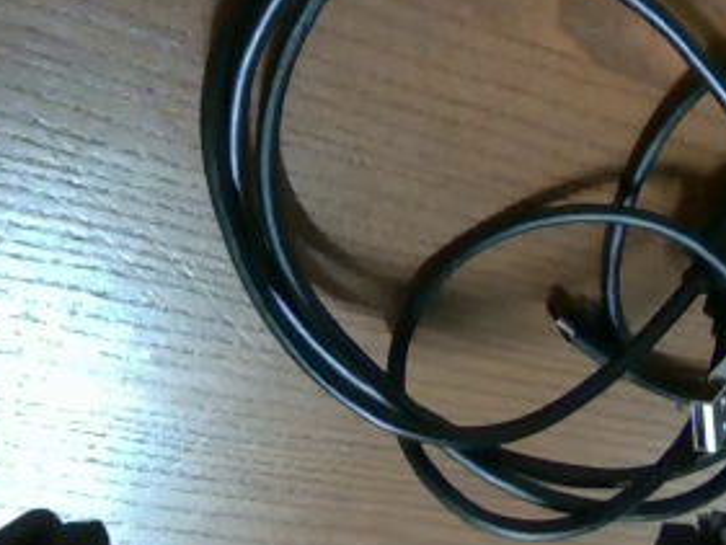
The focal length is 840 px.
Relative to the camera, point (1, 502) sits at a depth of 20.0 centimetres.
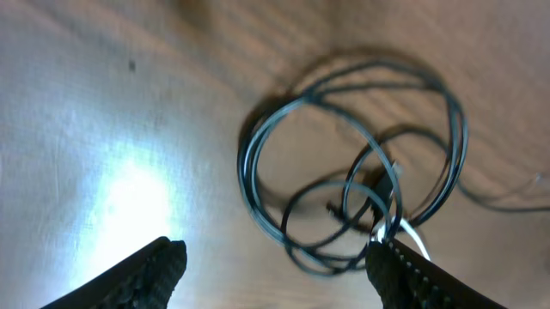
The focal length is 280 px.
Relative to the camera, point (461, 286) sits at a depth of 6.3 centimetres.
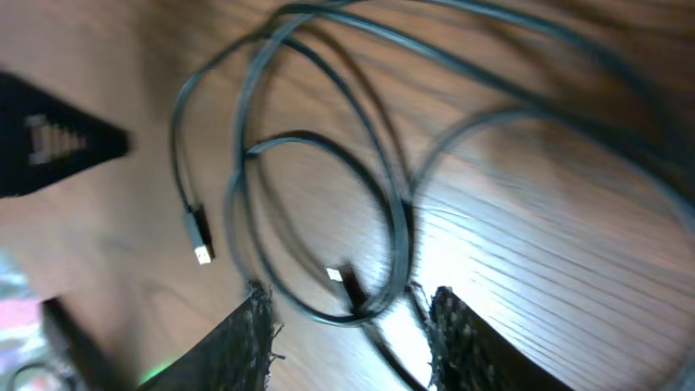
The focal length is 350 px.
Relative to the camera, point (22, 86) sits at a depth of 18.5 centimetres.
